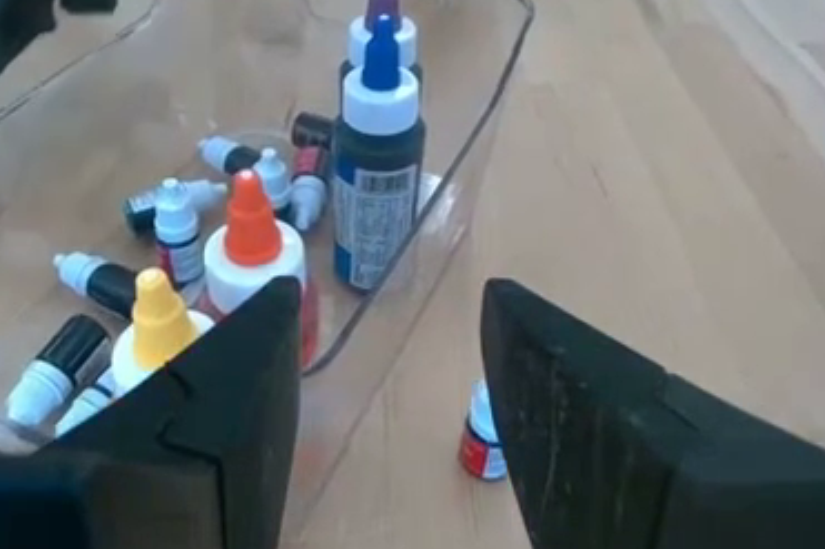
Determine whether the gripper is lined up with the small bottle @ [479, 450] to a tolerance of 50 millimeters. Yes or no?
No

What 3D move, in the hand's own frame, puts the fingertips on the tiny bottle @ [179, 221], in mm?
75 left, then 60 down, then 189 forward

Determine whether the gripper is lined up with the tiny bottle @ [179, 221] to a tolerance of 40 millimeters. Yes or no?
No

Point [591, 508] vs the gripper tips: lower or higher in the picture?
Lower

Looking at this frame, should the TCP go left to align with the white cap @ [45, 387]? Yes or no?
Yes

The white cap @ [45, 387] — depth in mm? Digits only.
253

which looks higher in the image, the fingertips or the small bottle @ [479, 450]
The fingertips

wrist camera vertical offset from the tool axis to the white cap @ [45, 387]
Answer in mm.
95 down

